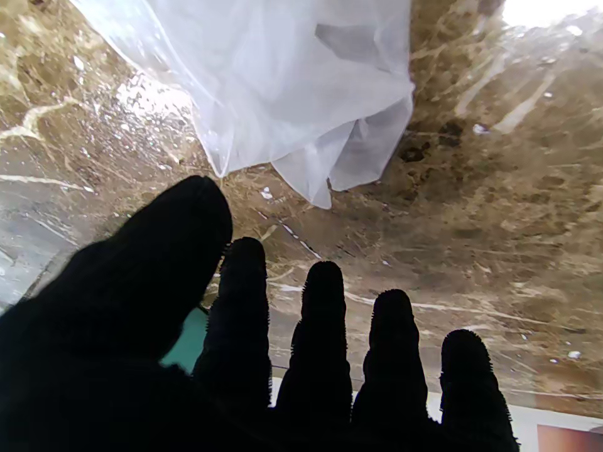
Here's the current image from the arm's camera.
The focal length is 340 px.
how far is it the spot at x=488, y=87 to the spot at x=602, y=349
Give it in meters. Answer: 0.234 metres
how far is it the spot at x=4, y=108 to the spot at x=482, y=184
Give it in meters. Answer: 0.252 metres
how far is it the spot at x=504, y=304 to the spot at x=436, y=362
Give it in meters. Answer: 0.138 metres
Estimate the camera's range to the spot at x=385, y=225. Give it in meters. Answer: 0.189 metres
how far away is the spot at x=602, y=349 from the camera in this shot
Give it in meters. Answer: 0.241 metres
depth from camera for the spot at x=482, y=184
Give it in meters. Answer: 0.152 metres
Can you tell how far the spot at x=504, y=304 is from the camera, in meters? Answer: 0.223 metres
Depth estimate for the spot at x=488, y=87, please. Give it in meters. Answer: 0.119 metres
